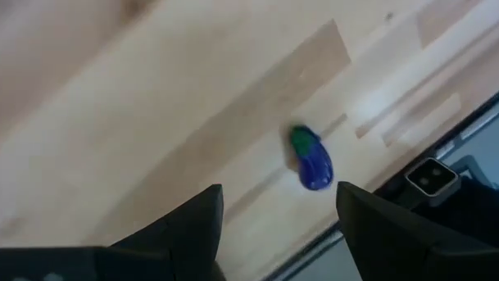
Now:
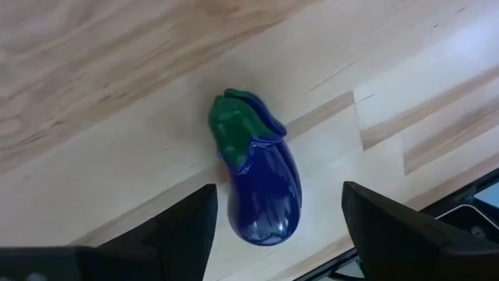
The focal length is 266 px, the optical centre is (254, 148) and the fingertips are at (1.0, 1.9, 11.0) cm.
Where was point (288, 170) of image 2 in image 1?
[325, 155]
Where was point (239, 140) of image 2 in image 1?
[304, 148]
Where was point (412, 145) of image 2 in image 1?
[385, 130]
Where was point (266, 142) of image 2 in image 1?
[315, 145]
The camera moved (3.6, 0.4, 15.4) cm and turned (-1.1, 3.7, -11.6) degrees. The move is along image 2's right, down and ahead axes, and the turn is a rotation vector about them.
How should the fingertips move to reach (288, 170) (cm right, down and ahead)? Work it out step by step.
Match in image 1: (325, 155)
Lens distortion: small, but the parallax is too slight for a reliable depth
Depth by eye: about 11.2 cm
Right of the camera = (x - centre x) * depth / focal length = (288 - 254) * 11.2 / 266 = 1.4 cm
Down from the camera = (y - centre y) * depth / focal length = (170 - 148) * 11.2 / 266 = 0.9 cm
Offset = (right, down, depth) - fingertips = (1.4, 0.9, 11.2) - (1.0, 1.9, 11.0) = (0.4, -1.0, 0.2) cm
Is that point where the fingertips would close? maybe
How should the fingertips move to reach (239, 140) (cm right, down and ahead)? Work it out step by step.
Match in image 1: (304, 148)
Lens distortion: small
Corrected for the turn = (304, 148) rotated by (1.1, -3.7, 11.6) degrees = (286, 151)
Disparity in x = 286 - 239 = 47 px
Pixels from centre = 286 - 254 = 32 px
Depth = (focal length * move right - pixels from centre * move ahead) / disparity = (266 * 3.6 - 32 * 15.4) / 47 = (957.6 - 492.8) / 47 = 464.8 / 47 = 9.9 cm
Right of the camera = (x - centre x) * depth / focal length = (239 - 254) * 9.9 / 266 = -0.6 cm
Down from the camera = (y - centre y) * depth / focal length = (140 - 148) * 9.9 / 266 = -0.3 cm
Offset = (right, down, depth) - fingertips = (-0.6, -0.3, 9.9) - (1.0, 1.9, 11.0) = (-1.6, -2.2, -1.1) cm
Is that point where the fingertips would close? no
